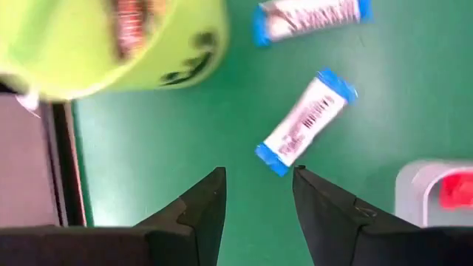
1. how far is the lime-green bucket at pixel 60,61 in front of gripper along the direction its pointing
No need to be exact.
0.08 metres from the fingertips.
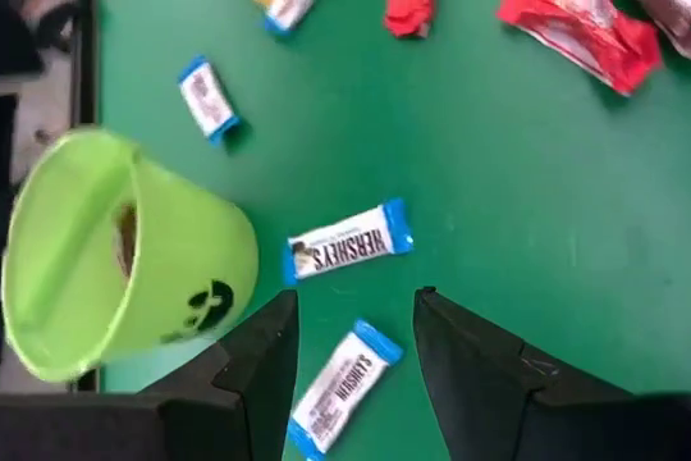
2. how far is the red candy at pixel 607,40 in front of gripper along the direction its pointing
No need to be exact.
0.12 metres from the fingertips.
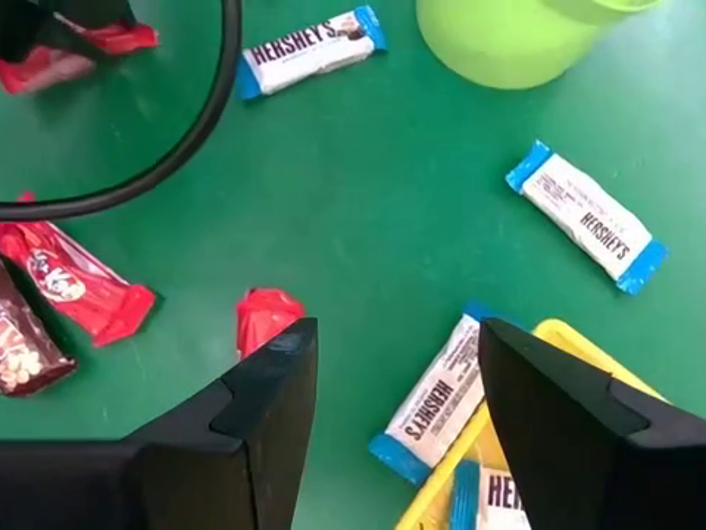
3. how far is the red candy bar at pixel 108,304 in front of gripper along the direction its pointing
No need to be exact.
0.11 metres from the fingertips.
